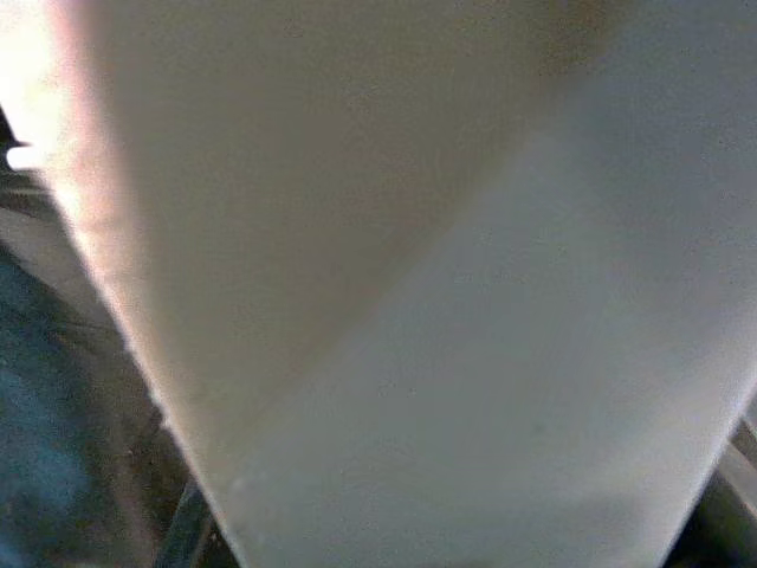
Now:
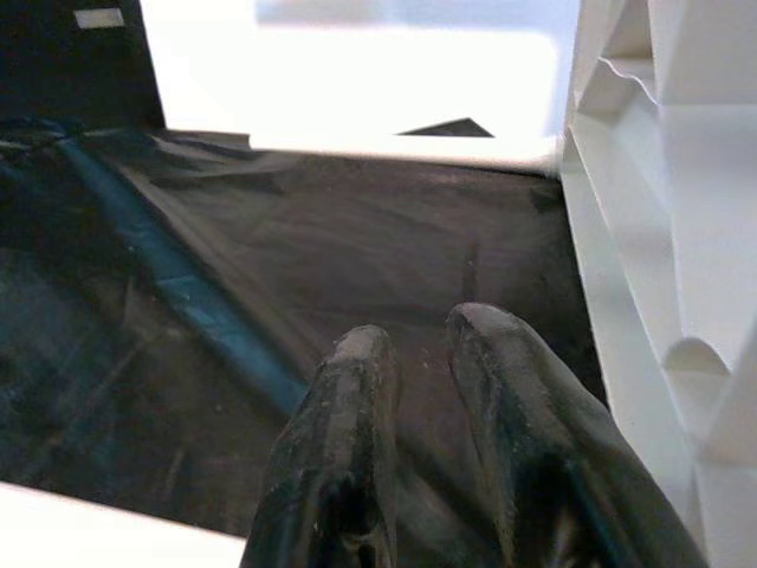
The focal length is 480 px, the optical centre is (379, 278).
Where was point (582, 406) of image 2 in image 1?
on the gripper
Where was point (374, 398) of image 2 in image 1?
on the gripper
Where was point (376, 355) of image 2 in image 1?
on the gripper
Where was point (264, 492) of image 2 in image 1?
on the gripper
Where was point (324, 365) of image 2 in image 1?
on the gripper
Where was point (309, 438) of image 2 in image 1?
on the gripper
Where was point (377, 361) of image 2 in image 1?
on the gripper
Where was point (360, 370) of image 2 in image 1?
on the gripper
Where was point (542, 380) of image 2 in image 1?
on the gripper
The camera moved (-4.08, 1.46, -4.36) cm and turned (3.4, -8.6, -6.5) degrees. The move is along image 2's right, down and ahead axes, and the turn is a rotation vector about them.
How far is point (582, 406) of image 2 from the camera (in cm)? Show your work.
Match in image 1: it moves with the camera, so can't triangulate
Estimated depth ≈ 6.3 cm
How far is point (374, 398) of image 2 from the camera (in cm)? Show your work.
Match in image 1: it moves with the camera, so can't triangulate
Estimated depth ≈ 6.9 cm
